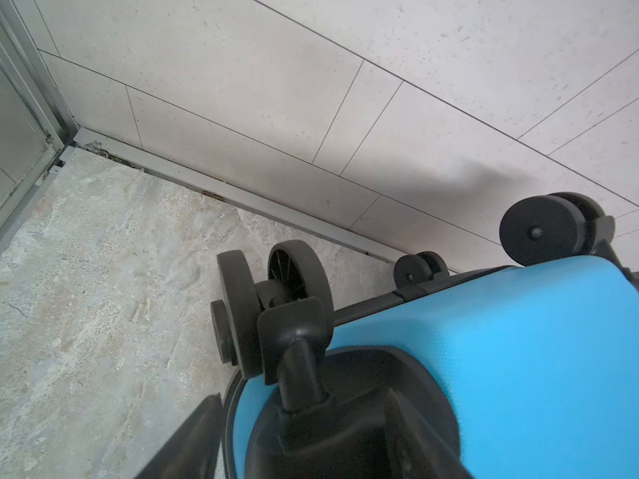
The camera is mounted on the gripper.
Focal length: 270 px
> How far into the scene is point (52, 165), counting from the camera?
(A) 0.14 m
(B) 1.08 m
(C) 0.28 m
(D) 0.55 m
C
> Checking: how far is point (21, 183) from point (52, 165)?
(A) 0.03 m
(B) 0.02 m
A
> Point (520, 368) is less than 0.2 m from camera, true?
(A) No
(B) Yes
B
